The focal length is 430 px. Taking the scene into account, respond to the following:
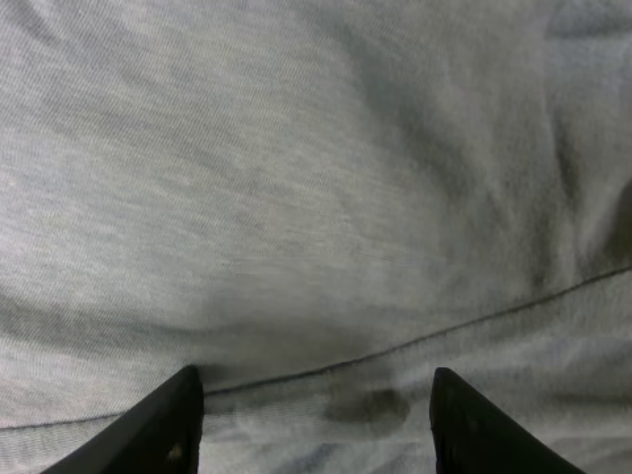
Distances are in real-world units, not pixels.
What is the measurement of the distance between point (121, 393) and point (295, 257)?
5.3cm

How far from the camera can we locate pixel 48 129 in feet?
0.286

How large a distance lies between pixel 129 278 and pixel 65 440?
44 mm

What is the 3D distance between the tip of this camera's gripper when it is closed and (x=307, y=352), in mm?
15

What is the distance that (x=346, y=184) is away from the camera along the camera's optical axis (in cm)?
10.1

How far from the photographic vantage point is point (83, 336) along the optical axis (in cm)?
9.6

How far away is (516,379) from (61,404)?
0.392 ft

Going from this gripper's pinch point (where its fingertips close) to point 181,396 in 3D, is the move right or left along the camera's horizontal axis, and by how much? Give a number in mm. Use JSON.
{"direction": "left", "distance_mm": 26}

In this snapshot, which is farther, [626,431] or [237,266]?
[626,431]

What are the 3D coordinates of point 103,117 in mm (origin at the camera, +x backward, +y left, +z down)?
(-88, 44, -25)

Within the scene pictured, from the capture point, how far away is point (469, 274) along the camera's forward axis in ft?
0.367

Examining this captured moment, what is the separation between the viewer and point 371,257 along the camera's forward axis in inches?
4.18

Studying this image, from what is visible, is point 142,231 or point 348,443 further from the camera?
point 348,443

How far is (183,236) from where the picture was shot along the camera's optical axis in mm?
97

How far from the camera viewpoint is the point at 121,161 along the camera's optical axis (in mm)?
91

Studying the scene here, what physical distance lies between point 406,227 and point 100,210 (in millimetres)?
70

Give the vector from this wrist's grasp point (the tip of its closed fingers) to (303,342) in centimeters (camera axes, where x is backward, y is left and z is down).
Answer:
(-1.4, 0.3, -0.7)

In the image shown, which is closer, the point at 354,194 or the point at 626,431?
the point at 354,194

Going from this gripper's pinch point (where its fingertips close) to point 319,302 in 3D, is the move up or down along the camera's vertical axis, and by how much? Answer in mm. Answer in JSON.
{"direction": "up", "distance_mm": 18}

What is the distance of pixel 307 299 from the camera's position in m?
0.106

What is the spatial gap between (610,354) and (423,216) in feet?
0.247

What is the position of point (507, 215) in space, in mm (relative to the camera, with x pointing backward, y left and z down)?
(-110, -49, -6)

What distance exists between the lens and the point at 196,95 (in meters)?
0.090

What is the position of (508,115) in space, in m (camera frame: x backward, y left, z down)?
(-0.103, -0.047, -0.030)
